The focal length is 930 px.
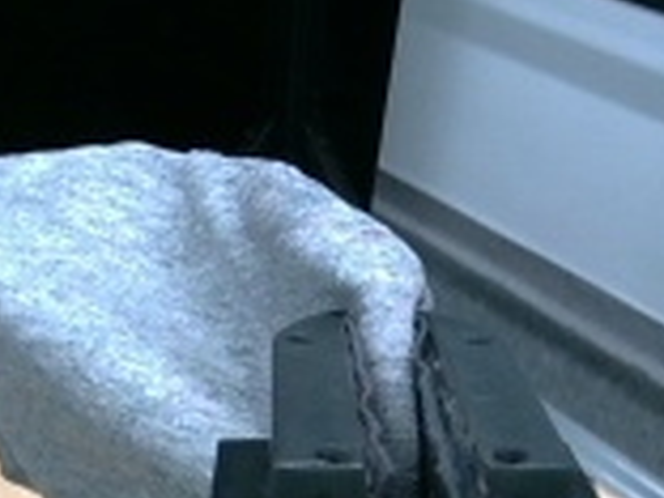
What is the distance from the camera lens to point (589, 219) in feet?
5.473

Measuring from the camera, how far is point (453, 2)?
1.737 m

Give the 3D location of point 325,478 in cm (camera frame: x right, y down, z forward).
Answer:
(-0.1, 1.9, 7.4)

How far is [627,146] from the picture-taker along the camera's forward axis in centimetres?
156.1

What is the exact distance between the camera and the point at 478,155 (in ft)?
5.933

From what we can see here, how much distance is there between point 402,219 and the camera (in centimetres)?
196.0

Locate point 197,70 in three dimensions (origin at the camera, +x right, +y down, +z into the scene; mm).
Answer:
(-241, -316, 1680)

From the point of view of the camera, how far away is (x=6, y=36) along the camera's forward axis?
1432mm

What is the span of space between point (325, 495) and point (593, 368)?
1612mm

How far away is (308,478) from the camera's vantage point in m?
0.074

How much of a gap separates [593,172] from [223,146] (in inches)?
26.89

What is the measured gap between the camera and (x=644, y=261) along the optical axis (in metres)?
1.612

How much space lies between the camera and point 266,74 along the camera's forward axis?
1.701m

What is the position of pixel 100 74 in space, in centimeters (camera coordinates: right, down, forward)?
(-38.9, -28.9, 156.3)
